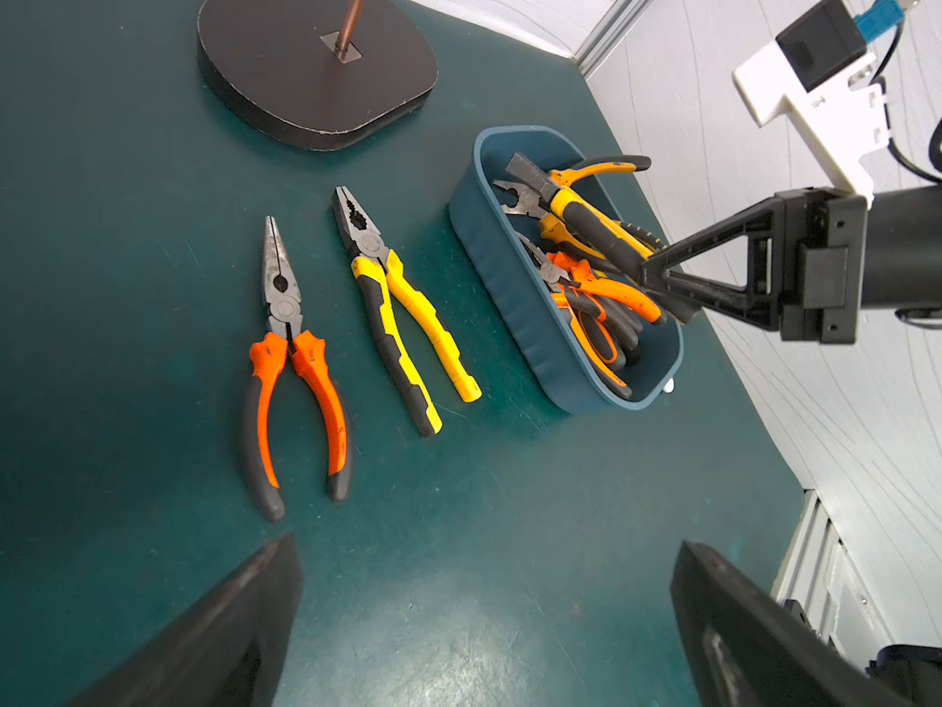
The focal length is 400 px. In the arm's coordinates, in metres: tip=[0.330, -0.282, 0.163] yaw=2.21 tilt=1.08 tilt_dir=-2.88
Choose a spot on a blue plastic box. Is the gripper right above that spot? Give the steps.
Blue plastic box: at (574, 389)
Spot straight below the gripper: (323, 568)
Gap right in the picture ≈ 0.157 m
Gap up in the picture ≈ 0.115 m
Picture right, in the arm's axes = (cos(yaw), sin(yaw)) = (cos(2.21), sin(2.21)) = (-0.597, 0.803)
Picture up, in the arm's axes = (-sin(yaw), cos(yaw)) = (-0.803, -0.597)
Move = gap right × picture right + gap up × picture up = 0.157 × (-0.597, 0.803) + 0.115 × (-0.803, -0.597) = (-0.186, 0.057) m
Goal = tip + move = (0.330, -0.282) + (-0.186, 0.057) = (0.144, -0.225) m
Distance to move = √((-0.186)² + 0.057²) = 0.195 m
Lined up (within 0.02 m)? 0.195 ≥ 0.02, so no
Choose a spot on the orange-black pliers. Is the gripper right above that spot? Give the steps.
Orange-black pliers: at (288, 337)
Spot straight below the gripper: (323, 568)
Gap right in the picture ≈ -0.043 m
Gap up in the picture ≈ 0.110 m
Picture right, in the arm's axes = (cos(yaw), sin(yaw)) = (cos(2.21), sin(2.21)) = (-0.597, 0.803)
Picture up, in the arm's axes = (-sin(yaw), cos(yaw)) = (-0.803, -0.597)
Move = gap right × picture right + gap up × picture up = -0.043 × (-0.597, 0.803) + 0.110 × (-0.803, -0.597) = (-0.063, -0.100) m
Goal = tip + move = (0.330, -0.282) + (-0.063, -0.100) = (0.267, -0.382) m
Distance to move = √((-0.063)² + (-0.100)²) = 0.118 m
Lined up (within 0.02 m)? 0.118 ≥ 0.02, so no
